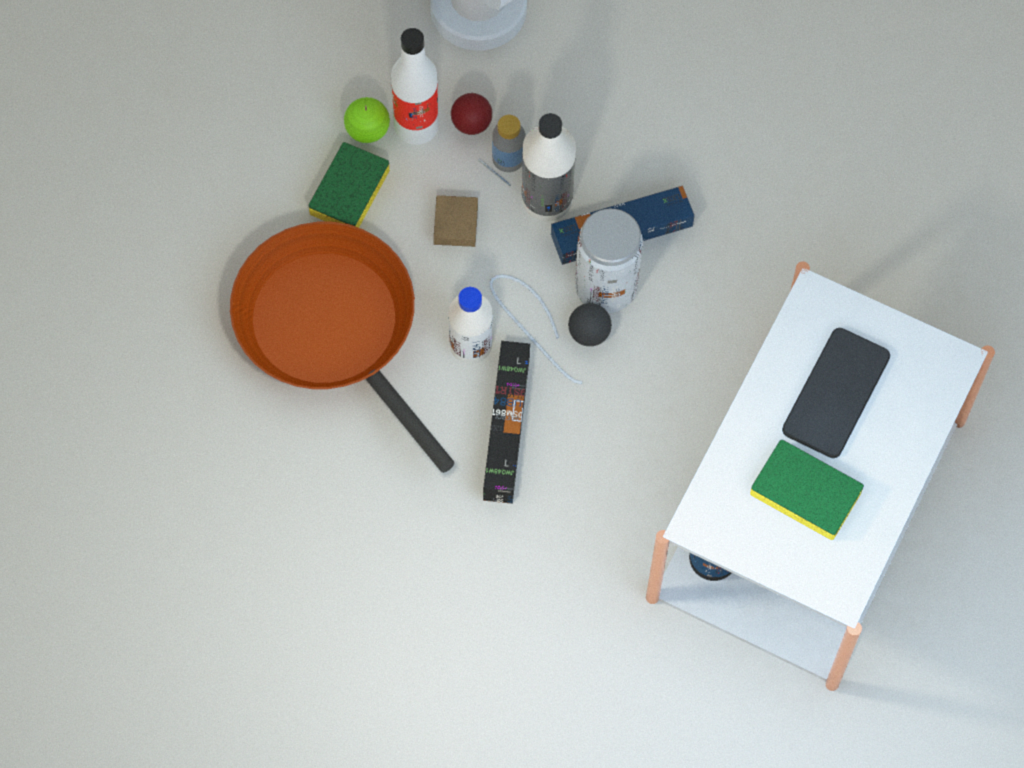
What's the spatial distance between the box located at (x=506, y=422) and the sponge located at (x=806, y=489), in m? Return JSON. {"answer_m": 0.44}
Range to the sponge located at (x=806, y=489), in m? Return JSON. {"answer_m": 3.25}
Not the pixel distance, the real one: how far is point (x=587, y=291) from the ball located at (x=471, y=113), in m? Return JSON. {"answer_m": 0.30}
What's the distance to the bottle located at (x=414, y=91) from the camera position, in m? Return JSON. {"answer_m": 3.57}
Are the camera and the ball located at (x=471, y=113) separated by more than 1.7 m? Return JSON. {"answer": true}
Let me know whether point (x=815, y=465) is farther from the camera than 2 m. Return JSON. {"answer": true}
In this picture, how far from the camera is point (x=587, y=291), in m? Return JSON. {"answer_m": 3.56}
